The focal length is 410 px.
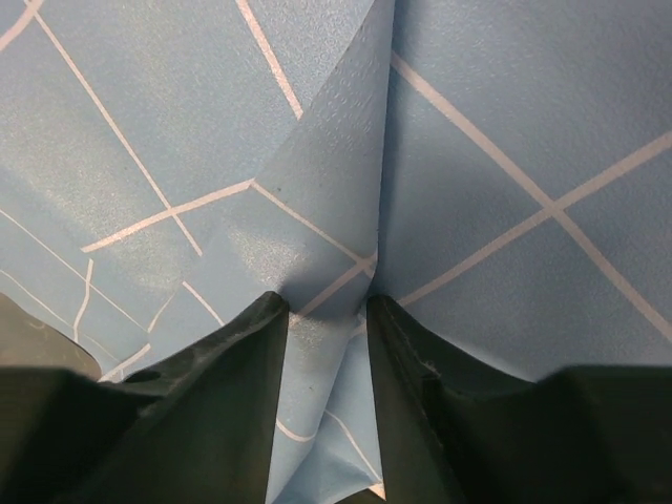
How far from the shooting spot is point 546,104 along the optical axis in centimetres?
9.8

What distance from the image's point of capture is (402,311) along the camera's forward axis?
123 millimetres

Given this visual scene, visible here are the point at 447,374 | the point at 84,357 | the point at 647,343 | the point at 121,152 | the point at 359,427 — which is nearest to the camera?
the point at 447,374

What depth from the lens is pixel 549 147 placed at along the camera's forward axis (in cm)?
10.4

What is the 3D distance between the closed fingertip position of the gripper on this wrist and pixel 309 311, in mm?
13

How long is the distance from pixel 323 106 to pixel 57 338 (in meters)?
0.39

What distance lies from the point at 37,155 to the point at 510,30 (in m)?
0.21

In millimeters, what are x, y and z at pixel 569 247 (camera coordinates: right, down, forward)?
(68, -2, 118)

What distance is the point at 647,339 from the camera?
12.5cm

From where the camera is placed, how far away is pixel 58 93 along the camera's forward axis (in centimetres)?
16.4

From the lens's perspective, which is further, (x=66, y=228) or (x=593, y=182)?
(x=66, y=228)

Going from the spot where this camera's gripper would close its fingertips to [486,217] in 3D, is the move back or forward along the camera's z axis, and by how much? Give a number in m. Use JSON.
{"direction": "back", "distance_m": 0.026}

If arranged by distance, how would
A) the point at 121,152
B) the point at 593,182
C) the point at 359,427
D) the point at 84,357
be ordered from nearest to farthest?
the point at 593,182 → the point at 121,152 → the point at 359,427 → the point at 84,357

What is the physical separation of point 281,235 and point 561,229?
3.44 inches

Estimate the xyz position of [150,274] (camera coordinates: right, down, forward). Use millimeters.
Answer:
(-97, 11, 222)

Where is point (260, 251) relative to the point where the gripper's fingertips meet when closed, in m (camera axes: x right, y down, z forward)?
(-0.024, -0.019, 0.007)

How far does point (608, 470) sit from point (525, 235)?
0.10 meters

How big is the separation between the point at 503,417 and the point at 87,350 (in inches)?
15.19

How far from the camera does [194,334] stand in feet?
0.76

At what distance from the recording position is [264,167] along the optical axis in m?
0.14

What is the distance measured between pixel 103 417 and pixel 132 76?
139mm

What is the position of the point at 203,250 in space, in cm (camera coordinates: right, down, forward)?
(-5.8, -0.2, 18.6)

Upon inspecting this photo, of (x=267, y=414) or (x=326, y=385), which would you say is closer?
(x=267, y=414)

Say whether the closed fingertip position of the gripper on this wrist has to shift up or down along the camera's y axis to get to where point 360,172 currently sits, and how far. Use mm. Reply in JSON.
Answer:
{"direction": "up", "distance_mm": 43}

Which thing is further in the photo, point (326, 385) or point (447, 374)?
point (326, 385)

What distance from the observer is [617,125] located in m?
0.10

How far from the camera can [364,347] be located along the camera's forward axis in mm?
180
